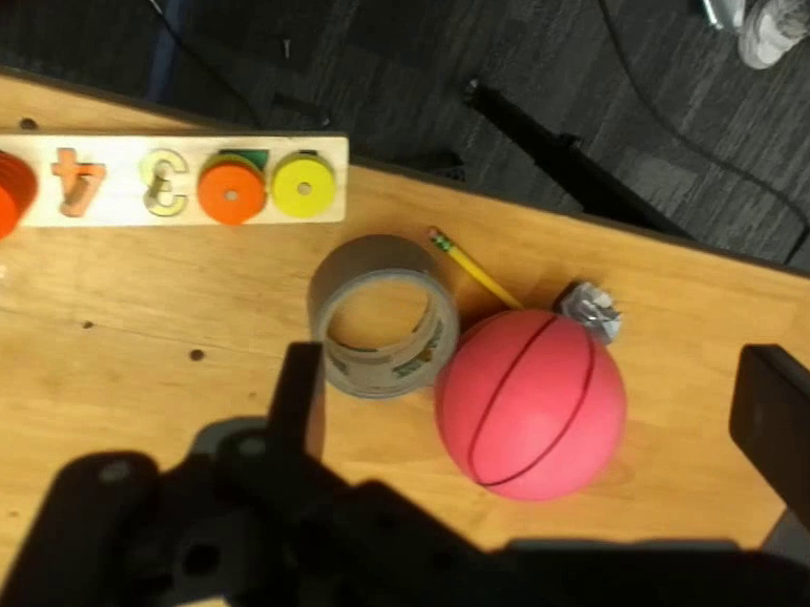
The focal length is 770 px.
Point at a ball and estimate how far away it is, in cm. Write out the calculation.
Location: (531, 393)
Endpoints: (481, 485), (581, 327)
Size in pixels = √((581 − 481)² + (485 − 327)²) = 187 px
True size ≈ 11.4 cm
Distance from the camera = focal length × true size / size in pixels = 770 × 11.4 / 187 = 46.9 cm
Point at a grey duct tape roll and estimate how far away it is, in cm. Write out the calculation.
Location: (376, 374)
Endpoints: (356, 240), (408, 392)
Size in pixels = √((408 − 356)² + (392 − 240)²) = 161 px
True size ≈ 10.5 cm
Distance from the camera = focal length × true size / size in pixels = 770 × 10.5 / 161 = 50.2 cm
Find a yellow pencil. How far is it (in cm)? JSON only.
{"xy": [437, 235], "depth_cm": 49.1}
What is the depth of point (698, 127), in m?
1.557
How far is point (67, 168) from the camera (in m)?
0.426
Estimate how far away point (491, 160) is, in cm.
150.1
